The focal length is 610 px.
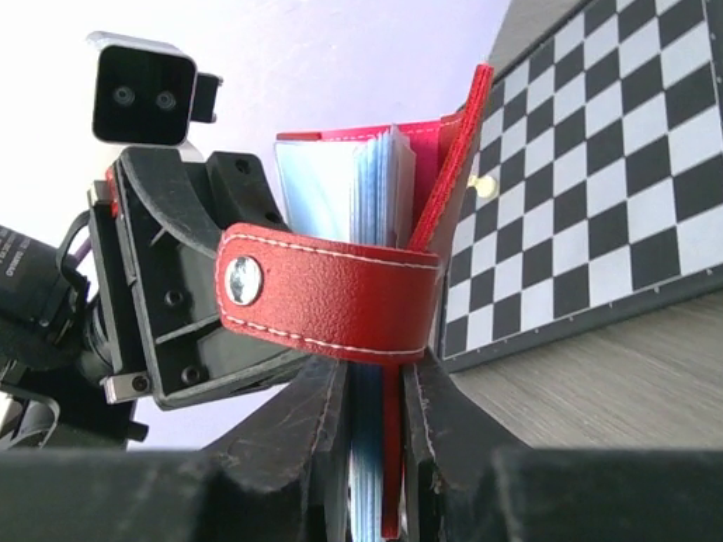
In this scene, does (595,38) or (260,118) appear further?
(260,118)

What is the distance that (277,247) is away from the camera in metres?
0.11

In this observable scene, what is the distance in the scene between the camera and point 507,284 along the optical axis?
0.50m

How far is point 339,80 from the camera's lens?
2.369 ft

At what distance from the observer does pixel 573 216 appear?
45.2 centimetres

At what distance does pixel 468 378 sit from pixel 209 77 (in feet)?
1.19

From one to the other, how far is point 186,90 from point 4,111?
45.8cm

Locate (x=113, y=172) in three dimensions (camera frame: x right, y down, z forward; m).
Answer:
(-0.098, -0.039, 0.245)

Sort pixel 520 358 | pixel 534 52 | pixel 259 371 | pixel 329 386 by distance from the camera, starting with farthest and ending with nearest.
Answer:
pixel 534 52 > pixel 520 358 > pixel 259 371 > pixel 329 386

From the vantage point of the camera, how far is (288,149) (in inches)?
5.32

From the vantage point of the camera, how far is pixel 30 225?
65.8 cm

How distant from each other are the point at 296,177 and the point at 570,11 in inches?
20.03

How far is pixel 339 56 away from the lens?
0.72m

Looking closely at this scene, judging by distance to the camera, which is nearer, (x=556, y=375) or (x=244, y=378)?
(x=244, y=378)

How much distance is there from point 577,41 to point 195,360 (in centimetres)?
44.9

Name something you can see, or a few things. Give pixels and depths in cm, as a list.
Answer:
- checkered mat (619,153): 42.8 cm

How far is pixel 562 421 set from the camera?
42.6 centimetres

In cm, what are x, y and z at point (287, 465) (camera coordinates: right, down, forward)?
(-0.9, 2.3, 7.1)
